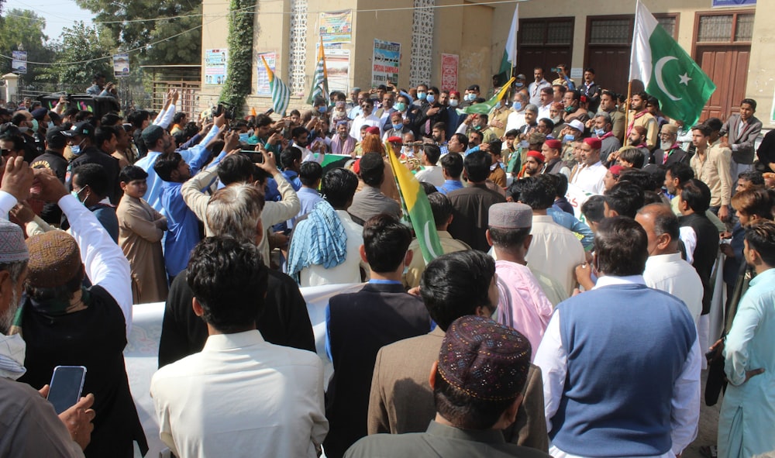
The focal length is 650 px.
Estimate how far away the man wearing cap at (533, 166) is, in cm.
670.7
